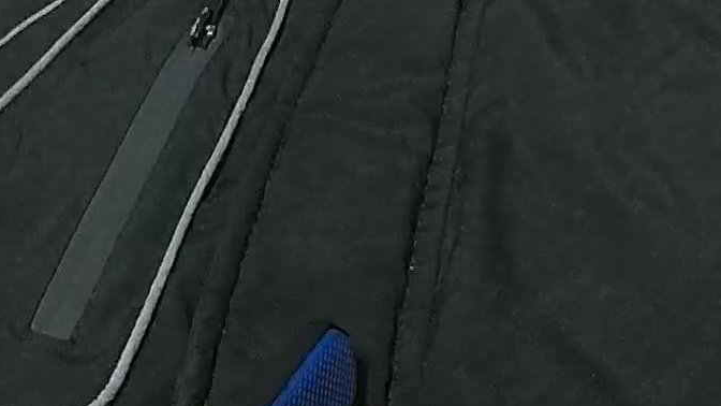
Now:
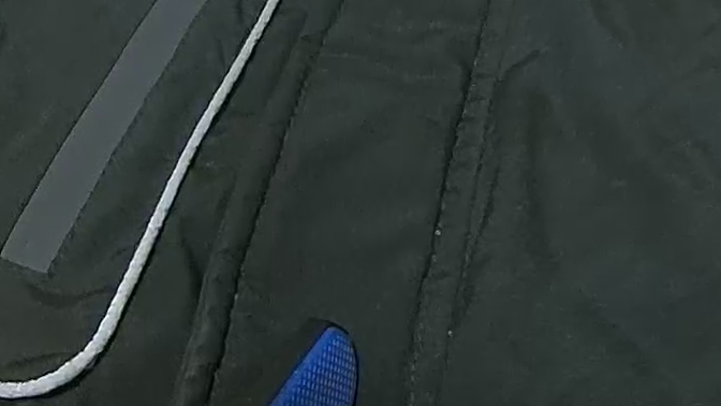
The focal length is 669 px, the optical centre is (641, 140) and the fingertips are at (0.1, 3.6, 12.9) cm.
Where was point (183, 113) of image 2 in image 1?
[180, 185]
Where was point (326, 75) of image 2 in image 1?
[301, 136]
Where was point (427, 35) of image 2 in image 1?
[394, 89]
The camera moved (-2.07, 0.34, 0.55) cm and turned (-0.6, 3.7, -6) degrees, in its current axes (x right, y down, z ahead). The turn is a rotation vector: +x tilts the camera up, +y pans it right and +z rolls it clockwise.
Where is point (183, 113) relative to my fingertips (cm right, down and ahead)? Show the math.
Same point in image 1: (180, 185)
Lens distortion: too large to triangulate
Estimated depth ≈ 12.1 cm
Right of the camera ≈ -10.0 cm
Down from the camera ≈ -0.6 cm
From the fingertips = (right, down, depth) - fingertips = (-10.0, -0.6, 12.1) - (0.1, 3.6, 12.9) = (-10.1, -4.2, -0.8) cm
Would closing now pinch that exact spot? no
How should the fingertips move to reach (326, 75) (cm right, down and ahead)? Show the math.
Same point in image 1: (301, 136)
Lens distortion: too large to triangulate
Estimated depth ≈ 14.1 cm
Right of the camera ≈ -7.3 cm
Down from the camera ≈ -1.5 cm
From the fingertips = (right, down, depth) - fingertips = (-7.3, -1.5, 14.1) - (0.1, 3.6, 12.9) = (-7.4, -5.1, 1.2) cm
Would closing now pinch that exact spot? no
